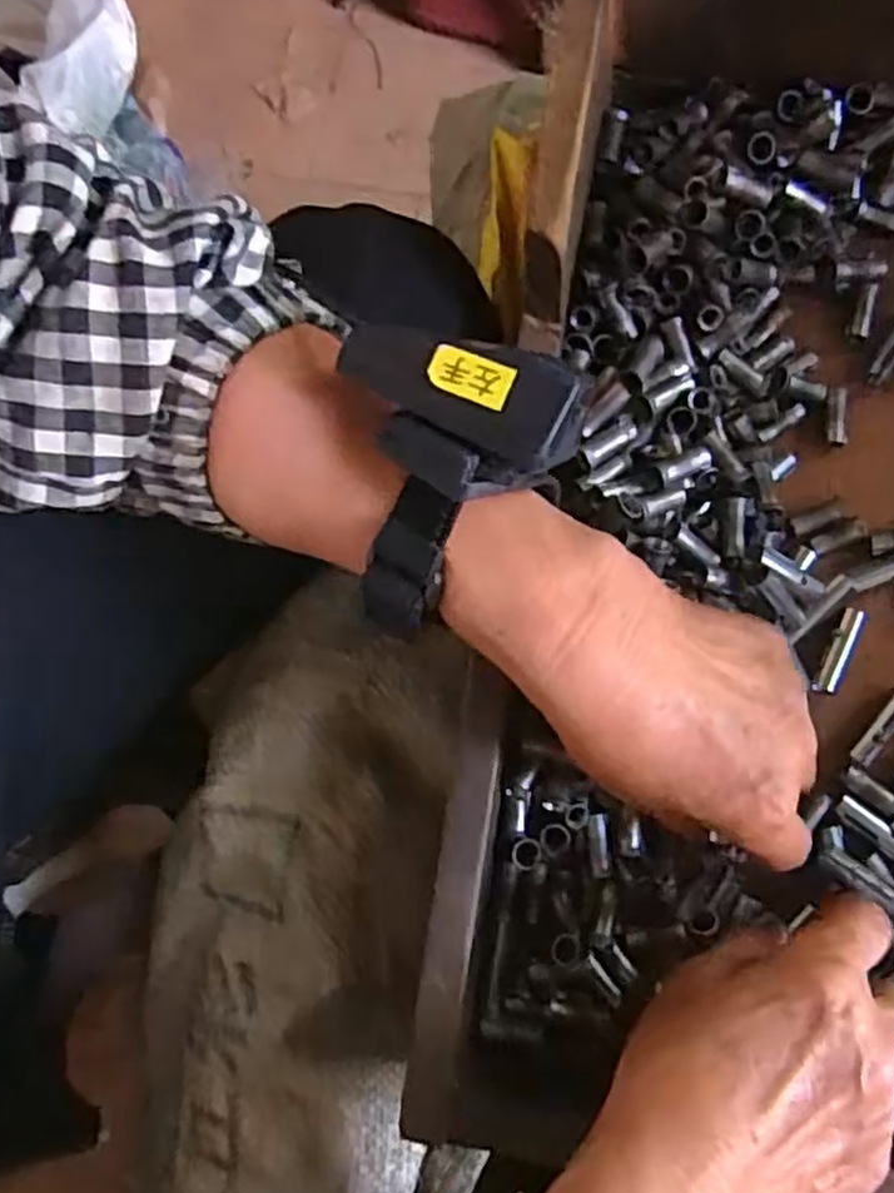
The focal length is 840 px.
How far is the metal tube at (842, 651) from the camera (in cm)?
35.4
